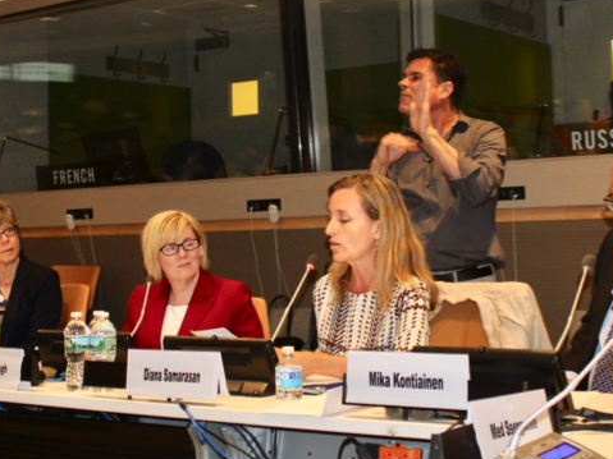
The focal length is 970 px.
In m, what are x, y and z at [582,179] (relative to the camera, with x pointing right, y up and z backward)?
(1.20, 0.22, -4.14)

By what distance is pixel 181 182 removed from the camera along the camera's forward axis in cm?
574

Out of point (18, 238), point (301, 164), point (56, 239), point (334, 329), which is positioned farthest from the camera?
point (56, 239)

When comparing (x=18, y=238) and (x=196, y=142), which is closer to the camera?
(x=18, y=238)

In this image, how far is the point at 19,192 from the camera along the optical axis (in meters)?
6.69

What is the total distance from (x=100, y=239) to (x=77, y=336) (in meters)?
3.62

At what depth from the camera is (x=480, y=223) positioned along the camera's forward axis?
130 inches

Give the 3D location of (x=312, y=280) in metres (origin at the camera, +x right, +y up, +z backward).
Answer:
(0.03, -0.26, -4.99)

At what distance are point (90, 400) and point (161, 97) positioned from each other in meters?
3.93

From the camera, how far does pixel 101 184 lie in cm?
622

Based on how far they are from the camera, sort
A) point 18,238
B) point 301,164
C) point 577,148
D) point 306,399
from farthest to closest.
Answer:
1. point 301,164
2. point 577,148
3. point 18,238
4. point 306,399

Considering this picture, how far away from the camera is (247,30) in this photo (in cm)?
564

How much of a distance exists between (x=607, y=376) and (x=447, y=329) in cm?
49

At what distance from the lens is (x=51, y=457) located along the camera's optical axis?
8.14ft

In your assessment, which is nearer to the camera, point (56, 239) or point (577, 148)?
point (577, 148)

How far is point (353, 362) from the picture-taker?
1957 millimetres

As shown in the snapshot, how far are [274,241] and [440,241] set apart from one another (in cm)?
203

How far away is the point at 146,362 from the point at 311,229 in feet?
9.46

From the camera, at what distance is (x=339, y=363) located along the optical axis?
95.9 inches

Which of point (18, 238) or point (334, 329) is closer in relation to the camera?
point (334, 329)

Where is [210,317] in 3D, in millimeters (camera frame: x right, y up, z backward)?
(-283, -262, -2913)

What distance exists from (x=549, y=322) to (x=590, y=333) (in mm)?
1942

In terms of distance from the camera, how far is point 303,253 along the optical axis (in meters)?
5.11
